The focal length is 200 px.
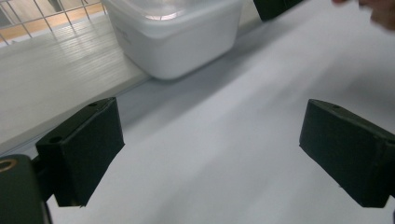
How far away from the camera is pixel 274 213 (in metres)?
0.143

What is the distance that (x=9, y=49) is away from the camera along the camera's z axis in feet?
0.786

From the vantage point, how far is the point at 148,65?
0.203 m

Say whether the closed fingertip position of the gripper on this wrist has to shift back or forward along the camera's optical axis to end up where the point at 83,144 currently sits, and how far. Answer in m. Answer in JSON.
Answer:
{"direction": "back", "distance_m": 0.045}

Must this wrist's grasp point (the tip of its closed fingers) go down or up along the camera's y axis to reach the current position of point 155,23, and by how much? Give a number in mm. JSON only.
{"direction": "up", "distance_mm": 71}

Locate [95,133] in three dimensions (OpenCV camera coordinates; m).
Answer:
(-0.037, 0.008, 0.074)

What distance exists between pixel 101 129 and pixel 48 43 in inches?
9.65

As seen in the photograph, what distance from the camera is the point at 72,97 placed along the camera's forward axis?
0.191m

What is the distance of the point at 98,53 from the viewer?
9.28 inches

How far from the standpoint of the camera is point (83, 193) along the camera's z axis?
0.218 ft

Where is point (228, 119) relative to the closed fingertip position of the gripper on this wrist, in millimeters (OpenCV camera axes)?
(20, 6, 85)

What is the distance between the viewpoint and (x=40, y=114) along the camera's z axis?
0.177 m

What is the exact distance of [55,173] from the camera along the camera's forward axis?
61 millimetres

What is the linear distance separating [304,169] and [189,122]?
0.347ft

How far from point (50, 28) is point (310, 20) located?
39.1cm

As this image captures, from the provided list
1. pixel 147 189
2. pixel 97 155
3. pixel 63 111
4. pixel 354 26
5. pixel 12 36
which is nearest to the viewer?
pixel 97 155

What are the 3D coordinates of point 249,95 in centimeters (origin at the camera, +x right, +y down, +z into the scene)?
(5.5, -1.8, 21.8)

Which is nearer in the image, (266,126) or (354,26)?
(266,126)

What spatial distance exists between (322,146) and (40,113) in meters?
0.214

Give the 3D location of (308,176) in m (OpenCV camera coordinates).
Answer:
(0.089, 0.052, 0.161)

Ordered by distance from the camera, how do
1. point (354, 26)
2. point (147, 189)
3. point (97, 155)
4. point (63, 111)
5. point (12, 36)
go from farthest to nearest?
point (354, 26), point (12, 36), point (63, 111), point (147, 189), point (97, 155)

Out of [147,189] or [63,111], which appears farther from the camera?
[63,111]

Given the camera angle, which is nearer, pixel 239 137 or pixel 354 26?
pixel 239 137

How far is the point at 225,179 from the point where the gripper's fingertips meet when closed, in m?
0.070

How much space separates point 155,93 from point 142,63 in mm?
33

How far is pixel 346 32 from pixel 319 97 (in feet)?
0.561

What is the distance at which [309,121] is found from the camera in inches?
3.60
